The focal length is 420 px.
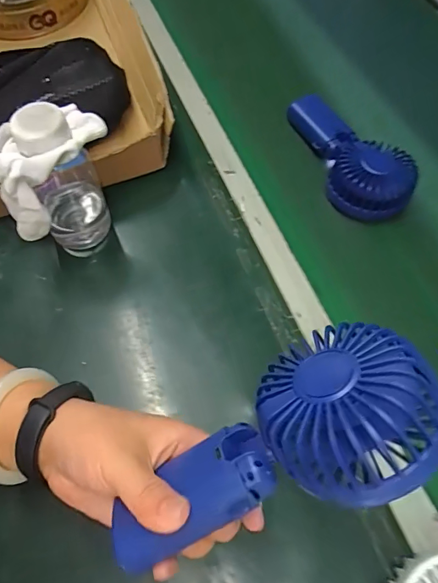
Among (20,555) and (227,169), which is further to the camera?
(227,169)

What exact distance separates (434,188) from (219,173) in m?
0.550

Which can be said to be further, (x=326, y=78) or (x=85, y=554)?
(x=326, y=78)

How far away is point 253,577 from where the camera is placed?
315mm

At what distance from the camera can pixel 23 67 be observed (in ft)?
1.483

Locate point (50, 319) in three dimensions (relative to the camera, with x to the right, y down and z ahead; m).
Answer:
(-0.165, 0.027, 0.390)

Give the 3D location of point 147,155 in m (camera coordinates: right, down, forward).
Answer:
(-0.082, -0.147, 0.444)

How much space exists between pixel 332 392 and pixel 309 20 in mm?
953

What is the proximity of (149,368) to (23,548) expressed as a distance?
16.7cm

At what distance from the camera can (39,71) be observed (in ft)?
1.468

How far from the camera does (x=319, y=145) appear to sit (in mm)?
496

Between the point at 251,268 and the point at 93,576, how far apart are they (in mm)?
289

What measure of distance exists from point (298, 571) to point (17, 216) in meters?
0.355

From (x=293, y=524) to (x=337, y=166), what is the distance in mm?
353

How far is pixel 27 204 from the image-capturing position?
33.3 cm

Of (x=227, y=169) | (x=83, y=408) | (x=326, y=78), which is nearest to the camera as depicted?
(x=83, y=408)

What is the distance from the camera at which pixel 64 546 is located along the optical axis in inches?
12.44

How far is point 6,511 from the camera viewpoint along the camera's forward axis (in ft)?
1.054

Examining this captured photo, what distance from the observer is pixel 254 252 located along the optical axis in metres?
0.432

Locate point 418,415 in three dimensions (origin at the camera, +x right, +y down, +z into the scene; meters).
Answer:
(0.084, 0.054, 0.196)

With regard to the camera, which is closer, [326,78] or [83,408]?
[83,408]

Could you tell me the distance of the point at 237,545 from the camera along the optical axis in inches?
12.73

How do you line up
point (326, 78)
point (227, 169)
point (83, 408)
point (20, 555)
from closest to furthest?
1. point (83, 408)
2. point (20, 555)
3. point (227, 169)
4. point (326, 78)
